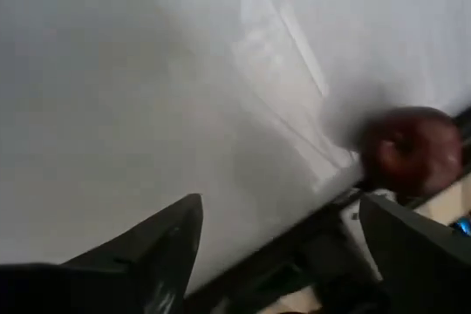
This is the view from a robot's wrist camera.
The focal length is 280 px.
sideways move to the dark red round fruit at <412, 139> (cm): right 10.1
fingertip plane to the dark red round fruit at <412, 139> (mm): 98
